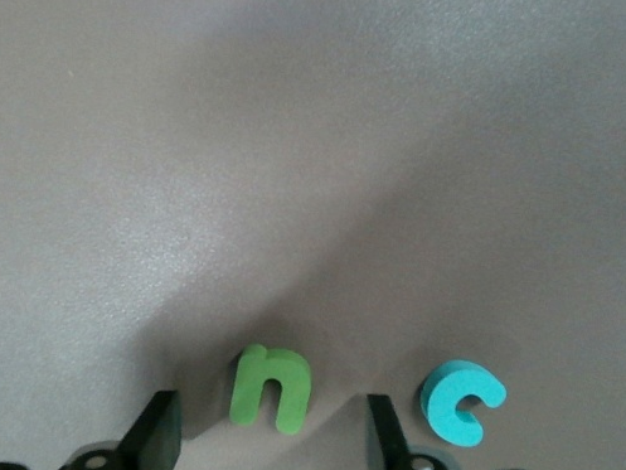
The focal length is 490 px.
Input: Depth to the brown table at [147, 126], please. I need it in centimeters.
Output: 14cm, roughly.
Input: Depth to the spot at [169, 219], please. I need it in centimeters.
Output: 15cm, roughly.
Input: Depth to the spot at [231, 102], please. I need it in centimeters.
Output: 14cm, roughly.
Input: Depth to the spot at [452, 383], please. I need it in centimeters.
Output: 15cm, roughly.
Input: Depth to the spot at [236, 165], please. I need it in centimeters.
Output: 15cm, roughly.
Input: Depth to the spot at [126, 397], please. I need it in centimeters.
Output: 15cm, roughly.
